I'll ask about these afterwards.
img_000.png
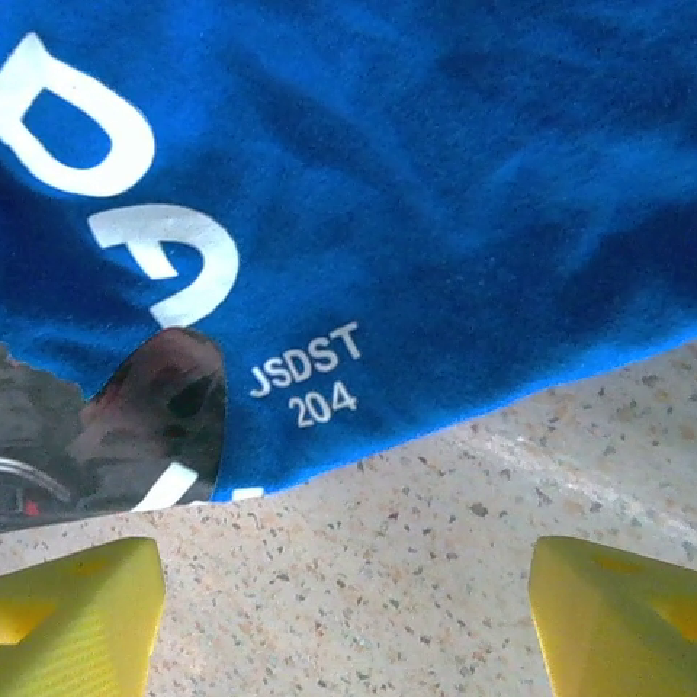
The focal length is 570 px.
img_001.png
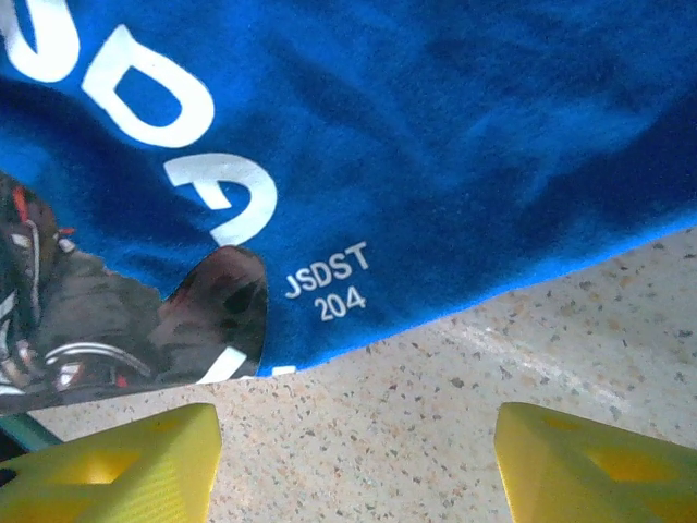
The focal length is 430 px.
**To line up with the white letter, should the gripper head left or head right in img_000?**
left

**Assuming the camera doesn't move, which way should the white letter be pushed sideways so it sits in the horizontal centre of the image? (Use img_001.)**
right

